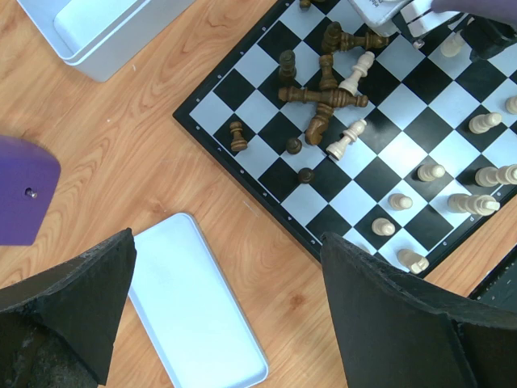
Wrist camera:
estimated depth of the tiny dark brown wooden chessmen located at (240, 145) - 33 centimeters.
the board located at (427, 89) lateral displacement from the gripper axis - 18 centimeters right.
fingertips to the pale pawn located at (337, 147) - 20 centimeters.
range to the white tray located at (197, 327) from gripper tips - 25 centimeters.
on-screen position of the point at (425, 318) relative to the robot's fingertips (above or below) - Below.
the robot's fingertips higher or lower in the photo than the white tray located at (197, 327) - Higher.
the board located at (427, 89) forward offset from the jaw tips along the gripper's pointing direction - 20 centimeters.
